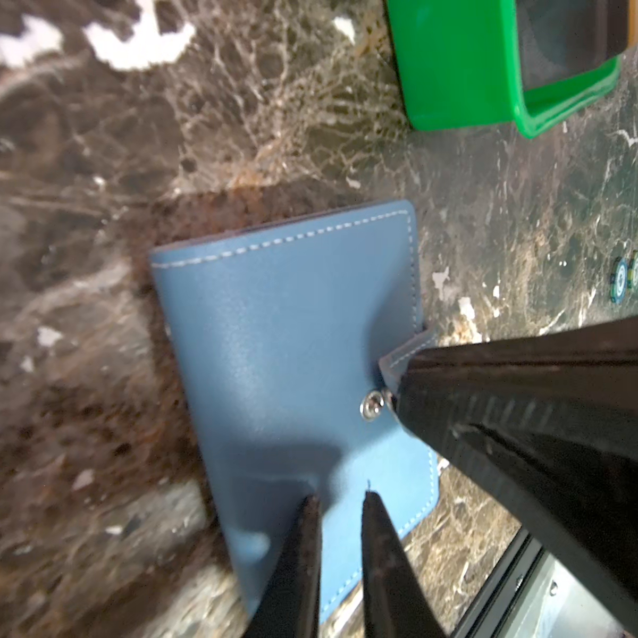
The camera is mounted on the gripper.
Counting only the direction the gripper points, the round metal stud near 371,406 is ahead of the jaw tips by 2 centimetres.
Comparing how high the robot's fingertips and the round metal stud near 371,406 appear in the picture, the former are lower.
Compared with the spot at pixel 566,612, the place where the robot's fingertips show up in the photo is higher.
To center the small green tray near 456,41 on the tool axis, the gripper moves 3 centimetres to the right and 10 centimetres up.
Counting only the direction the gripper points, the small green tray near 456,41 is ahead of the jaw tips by 5 centimetres.
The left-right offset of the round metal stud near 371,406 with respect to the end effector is 1 centimetre right.
